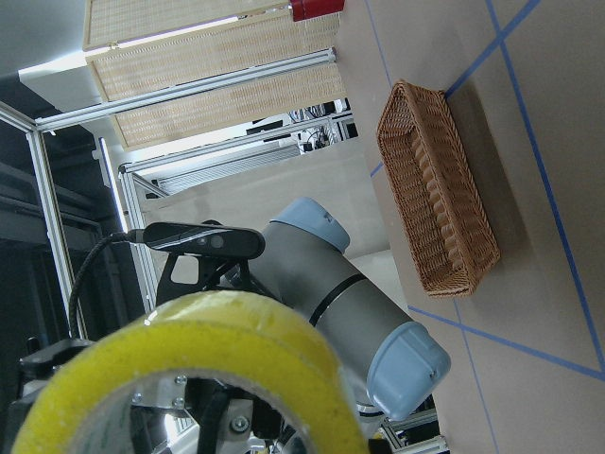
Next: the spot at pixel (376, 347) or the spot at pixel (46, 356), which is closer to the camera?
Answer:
I'd say the spot at pixel (46, 356).
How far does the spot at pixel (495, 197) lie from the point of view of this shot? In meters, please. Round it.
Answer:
It's roughly 0.60 m from the lens.
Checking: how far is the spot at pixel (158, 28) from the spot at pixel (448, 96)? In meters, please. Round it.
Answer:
Roughly 1.33 m in a straight line.
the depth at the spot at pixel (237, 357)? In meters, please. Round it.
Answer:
Estimated at 0.11 m.
